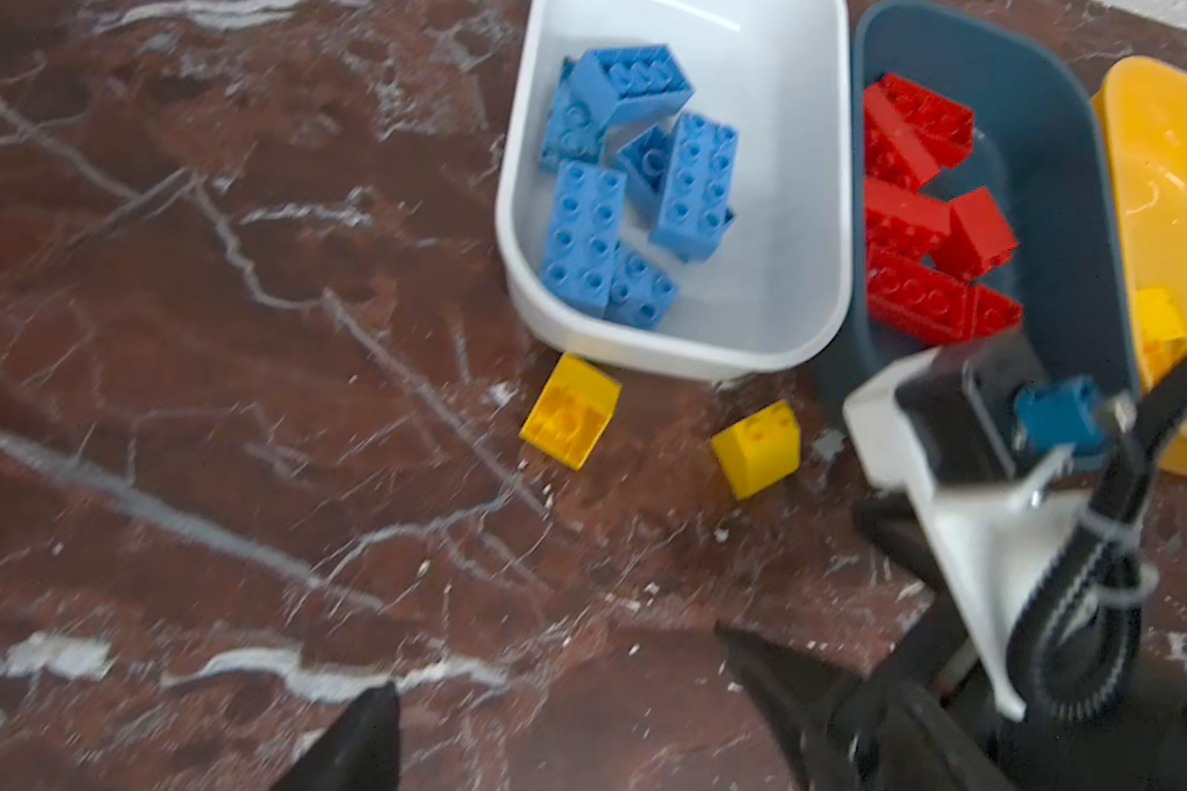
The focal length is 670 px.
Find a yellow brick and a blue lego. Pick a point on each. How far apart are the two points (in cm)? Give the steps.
Yellow brick: at (573, 411), depth ≈ 30.4 cm
Blue lego: at (693, 219), depth ≈ 32.0 cm
Difference across the image ≈ 10.1 cm
Depth difference = 32.0 − 30.4 = 1.6 cm
Straight-line distance = √(difference across the image² + depth difference²) = √(10.1² + 1.6²) = 10.2 cm
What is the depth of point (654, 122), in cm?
37.6
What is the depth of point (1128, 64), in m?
0.43
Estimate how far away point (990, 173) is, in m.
0.45
